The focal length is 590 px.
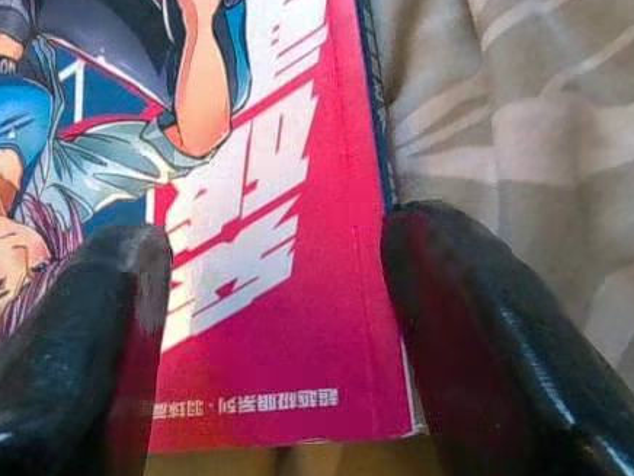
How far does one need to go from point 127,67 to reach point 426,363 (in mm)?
96

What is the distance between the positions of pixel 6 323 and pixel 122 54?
69mm

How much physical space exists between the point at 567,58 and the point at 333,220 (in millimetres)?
58

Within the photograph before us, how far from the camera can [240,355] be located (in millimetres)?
108

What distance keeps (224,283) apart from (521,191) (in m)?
0.061

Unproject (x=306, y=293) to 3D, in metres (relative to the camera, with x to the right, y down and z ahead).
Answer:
(-0.002, 0.010, 0.108)

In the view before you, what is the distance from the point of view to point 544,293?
0.075m

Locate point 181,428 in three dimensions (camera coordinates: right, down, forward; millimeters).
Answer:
(-26, 36, 108)

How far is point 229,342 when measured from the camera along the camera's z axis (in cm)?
11.0

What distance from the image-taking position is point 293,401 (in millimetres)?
103

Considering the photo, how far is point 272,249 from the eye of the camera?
4.43 inches

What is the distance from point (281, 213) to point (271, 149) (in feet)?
0.048

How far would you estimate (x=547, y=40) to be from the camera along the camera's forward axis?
0.121 metres

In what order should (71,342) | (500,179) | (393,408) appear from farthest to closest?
1. (500,179)
2. (393,408)
3. (71,342)

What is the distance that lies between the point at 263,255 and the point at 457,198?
0.131 ft

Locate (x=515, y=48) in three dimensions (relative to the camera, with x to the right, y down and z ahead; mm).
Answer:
(40, -39, 122)

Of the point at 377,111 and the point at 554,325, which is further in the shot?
the point at 377,111

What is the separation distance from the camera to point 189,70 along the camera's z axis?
132mm

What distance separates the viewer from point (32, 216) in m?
0.131

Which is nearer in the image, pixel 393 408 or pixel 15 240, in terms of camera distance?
pixel 393 408

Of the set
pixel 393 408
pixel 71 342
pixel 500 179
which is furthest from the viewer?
pixel 500 179

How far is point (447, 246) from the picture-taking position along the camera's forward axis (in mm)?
93

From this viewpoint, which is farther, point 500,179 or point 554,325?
point 500,179
